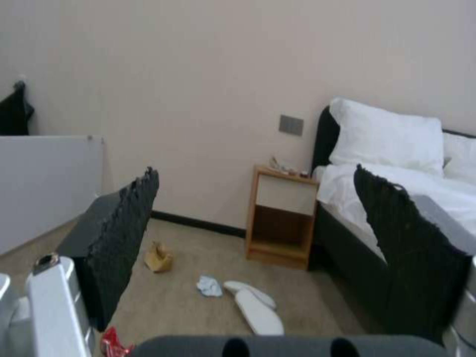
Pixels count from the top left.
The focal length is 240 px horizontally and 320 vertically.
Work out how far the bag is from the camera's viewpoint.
1.2 m.
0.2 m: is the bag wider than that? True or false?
False.
